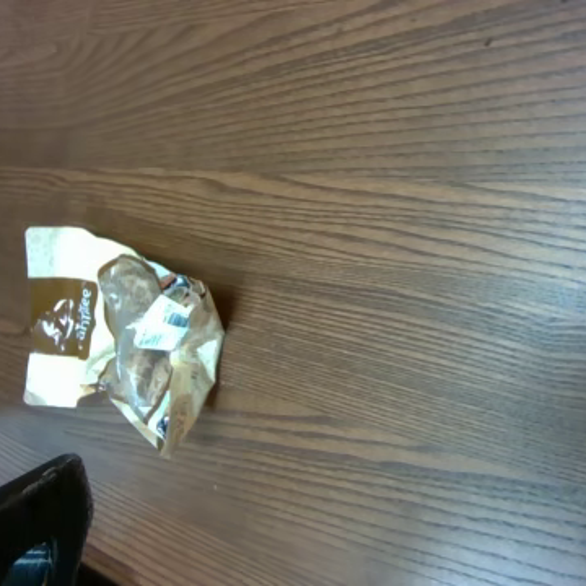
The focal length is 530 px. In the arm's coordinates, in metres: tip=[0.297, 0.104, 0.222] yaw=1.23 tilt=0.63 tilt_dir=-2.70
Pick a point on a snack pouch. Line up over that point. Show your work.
Snack pouch: pixel (127, 331)
Spot straight below the gripper: (531, 353)
Offset right in the picture ≈ -0.278 m
Offset up in the picture ≈ 0.005 m
Picture right, in the arm's axes = (cos(yaw), sin(yaw)) = (cos(1.23), sin(1.23)) = (0.334, 0.942)
Picture up, in the arm's axes = (-sin(yaw), cos(yaw)) = (-0.942, 0.334)
Move = offset right × picture right + offset up × picture up = -0.278 × (0.334, 0.942) + 0.005 × (-0.942, 0.334) = (-0.098, -0.260) m
Target = tip + move = (0.297, 0.104) + (-0.098, -0.260) = (0.199, -0.156) m
Length of the move = √((-0.098)² + (-0.260)²) = 0.278 m
Already lined up (within 0.02 m)? 0.278 ≥ 0.02, so no
